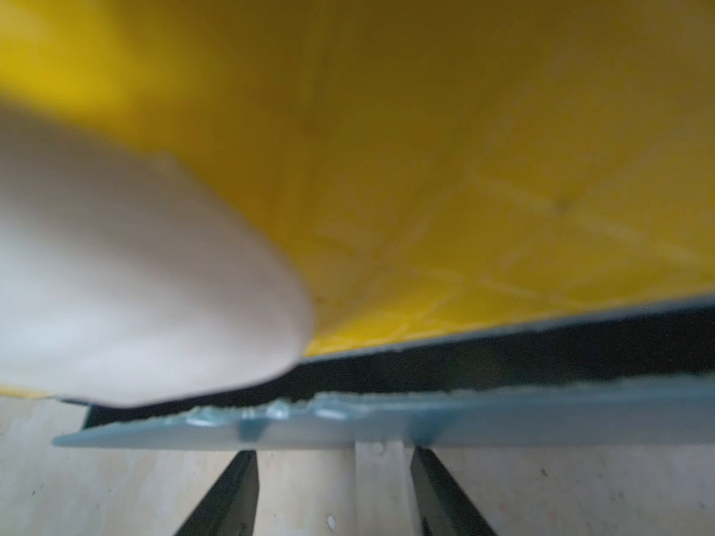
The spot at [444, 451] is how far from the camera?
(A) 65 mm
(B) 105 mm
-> B
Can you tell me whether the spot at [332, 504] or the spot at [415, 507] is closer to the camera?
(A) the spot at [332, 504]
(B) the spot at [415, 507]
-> B
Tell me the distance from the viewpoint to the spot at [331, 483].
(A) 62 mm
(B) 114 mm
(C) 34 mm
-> B
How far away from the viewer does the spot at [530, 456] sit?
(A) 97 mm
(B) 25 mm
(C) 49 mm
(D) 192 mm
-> A
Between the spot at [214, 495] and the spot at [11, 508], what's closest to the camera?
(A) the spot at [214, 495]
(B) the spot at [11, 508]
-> A
